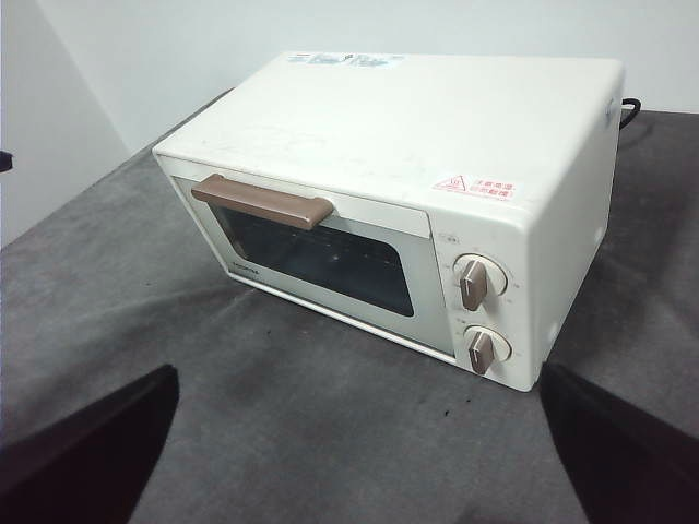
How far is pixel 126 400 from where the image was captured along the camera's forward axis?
101 mm

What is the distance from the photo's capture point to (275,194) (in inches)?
15.04

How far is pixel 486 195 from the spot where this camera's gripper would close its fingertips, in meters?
0.203

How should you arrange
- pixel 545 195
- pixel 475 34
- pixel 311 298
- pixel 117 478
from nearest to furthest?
pixel 117 478 → pixel 545 195 → pixel 311 298 → pixel 475 34

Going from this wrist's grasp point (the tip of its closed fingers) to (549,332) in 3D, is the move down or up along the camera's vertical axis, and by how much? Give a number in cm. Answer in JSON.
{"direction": "down", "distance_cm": 2.6}

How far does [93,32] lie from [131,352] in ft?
3.295

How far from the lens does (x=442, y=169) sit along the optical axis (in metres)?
0.329

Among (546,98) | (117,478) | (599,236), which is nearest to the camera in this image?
(117,478)

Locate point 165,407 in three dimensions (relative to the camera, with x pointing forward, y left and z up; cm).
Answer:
(11.6, 4.5, -3.5)

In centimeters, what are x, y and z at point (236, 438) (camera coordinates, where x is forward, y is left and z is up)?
(45.3, 11.1, -16.3)

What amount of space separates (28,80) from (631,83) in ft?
4.535

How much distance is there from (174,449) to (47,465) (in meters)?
0.424

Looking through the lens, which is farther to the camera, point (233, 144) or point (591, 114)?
point (233, 144)

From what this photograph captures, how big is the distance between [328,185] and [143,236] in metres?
0.478

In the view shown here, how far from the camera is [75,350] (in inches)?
23.00

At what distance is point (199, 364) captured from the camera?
1.728ft

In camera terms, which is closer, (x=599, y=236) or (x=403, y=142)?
(x=403, y=142)

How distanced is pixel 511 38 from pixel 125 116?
112.2 cm

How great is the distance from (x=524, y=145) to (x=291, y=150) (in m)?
0.180

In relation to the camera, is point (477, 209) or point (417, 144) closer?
point (477, 209)

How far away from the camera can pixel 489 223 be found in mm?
286

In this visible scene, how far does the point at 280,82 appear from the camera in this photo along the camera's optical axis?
0.506 metres

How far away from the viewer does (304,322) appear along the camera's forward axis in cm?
53.7

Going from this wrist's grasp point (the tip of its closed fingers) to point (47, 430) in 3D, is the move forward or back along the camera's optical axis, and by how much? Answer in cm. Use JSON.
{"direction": "back", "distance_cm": 3.4}

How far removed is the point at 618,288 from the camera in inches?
18.67

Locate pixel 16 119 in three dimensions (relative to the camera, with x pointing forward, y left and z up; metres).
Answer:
(1.287, 0.891, 0.368)

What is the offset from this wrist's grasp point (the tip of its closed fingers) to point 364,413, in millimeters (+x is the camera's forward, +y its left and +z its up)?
(319, -4, -108)
